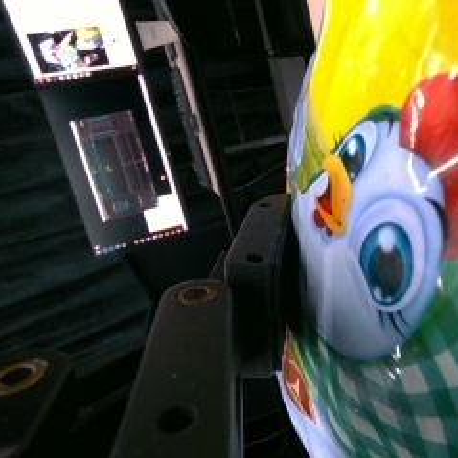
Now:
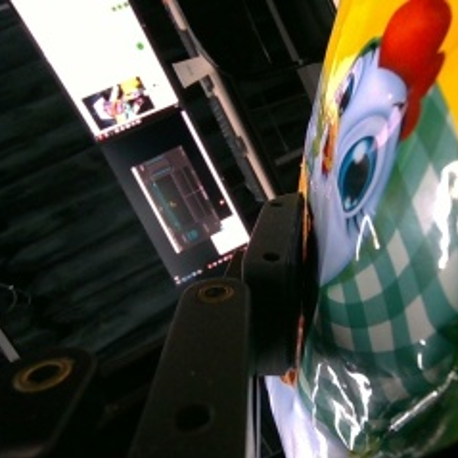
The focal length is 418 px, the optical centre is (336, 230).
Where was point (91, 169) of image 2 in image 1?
[24, 113]
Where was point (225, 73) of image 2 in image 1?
[188, 44]
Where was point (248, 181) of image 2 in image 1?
[195, 162]
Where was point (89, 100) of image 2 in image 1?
[35, 38]
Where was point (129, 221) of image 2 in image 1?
[57, 178]
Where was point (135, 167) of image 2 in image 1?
[74, 122]
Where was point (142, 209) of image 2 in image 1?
[73, 168]
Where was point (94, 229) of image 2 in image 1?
[15, 178]
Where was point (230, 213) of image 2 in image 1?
[170, 191]
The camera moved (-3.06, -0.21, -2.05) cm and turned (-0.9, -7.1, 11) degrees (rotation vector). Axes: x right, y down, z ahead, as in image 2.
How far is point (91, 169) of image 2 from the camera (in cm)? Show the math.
Match in image 1: (24, 113)
Lens distortion: small
Corrected for the turn = (24, 113) rotated by (0.9, 7.1, -11) degrees = (82, 168)
Shift in x = 82 - 91 = -9 px, too small to triangulate
Estimated depth: about 194.9 cm
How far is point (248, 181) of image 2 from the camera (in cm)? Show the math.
Match in image 1: (195, 162)
Lens distortion: small
Corrected for the turn = (195, 162) rotated by (0.9, 7.1, -11) degrees = (240, 180)
Shift in x = 240 - 248 = -8 px, too small to triangulate
Estimated depth: about 174.0 cm
